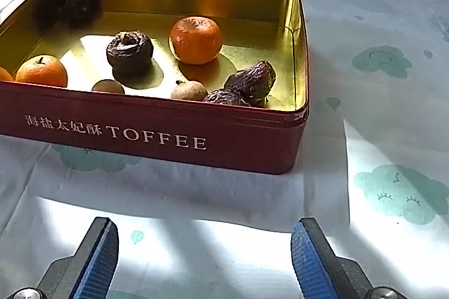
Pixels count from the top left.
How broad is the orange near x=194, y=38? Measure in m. Roughly 0.041 meters.
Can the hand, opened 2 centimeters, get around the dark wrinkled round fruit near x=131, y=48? No.
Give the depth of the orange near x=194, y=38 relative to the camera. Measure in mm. Roughly 281 millimeters.
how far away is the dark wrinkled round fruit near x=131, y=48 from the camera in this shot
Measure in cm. Roughly 27.6 centimeters.
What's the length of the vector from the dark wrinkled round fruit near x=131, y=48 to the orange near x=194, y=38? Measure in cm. Roughly 4.9 centimeters.
